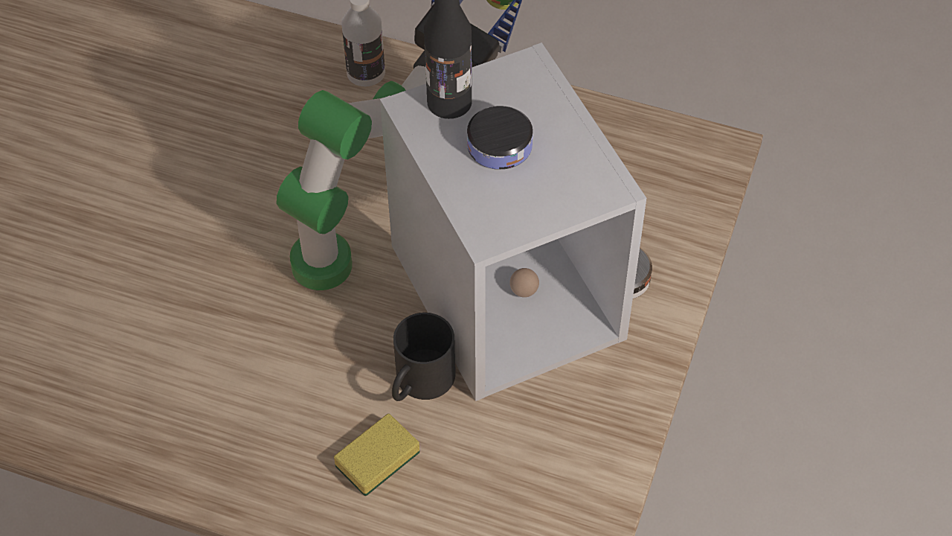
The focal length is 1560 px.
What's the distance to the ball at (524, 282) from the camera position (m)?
2.25 meters.
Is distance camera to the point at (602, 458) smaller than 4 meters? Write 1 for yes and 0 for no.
1
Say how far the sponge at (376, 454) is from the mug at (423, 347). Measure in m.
0.19 meters.
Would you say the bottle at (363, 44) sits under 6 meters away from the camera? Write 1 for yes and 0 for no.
1
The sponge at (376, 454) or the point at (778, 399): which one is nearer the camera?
The sponge at (376, 454).
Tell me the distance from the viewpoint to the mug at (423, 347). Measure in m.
2.23 meters.
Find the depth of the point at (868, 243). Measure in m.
3.32 meters.
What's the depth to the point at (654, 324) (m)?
2.27 meters.
